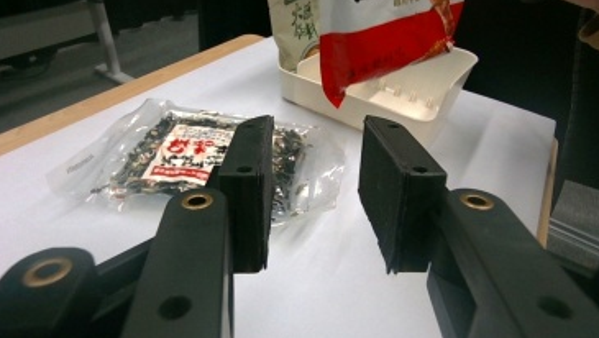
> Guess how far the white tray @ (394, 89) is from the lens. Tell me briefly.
The depth is 53.7 centimetres.
